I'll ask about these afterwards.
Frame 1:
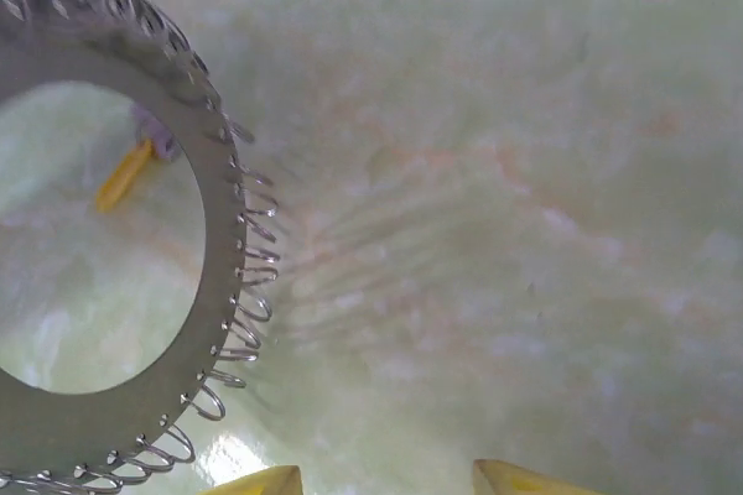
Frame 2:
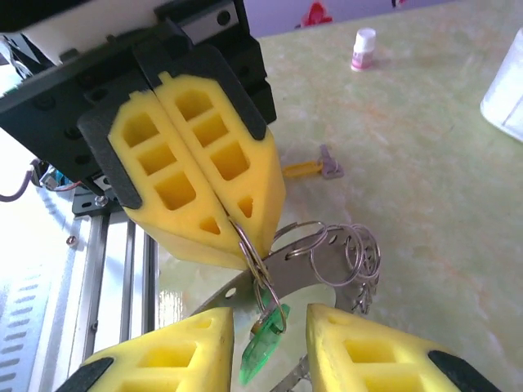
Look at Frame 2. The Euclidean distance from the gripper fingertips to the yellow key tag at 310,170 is 27 cm.
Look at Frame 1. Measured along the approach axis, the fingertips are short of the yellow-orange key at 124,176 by 20 cm.
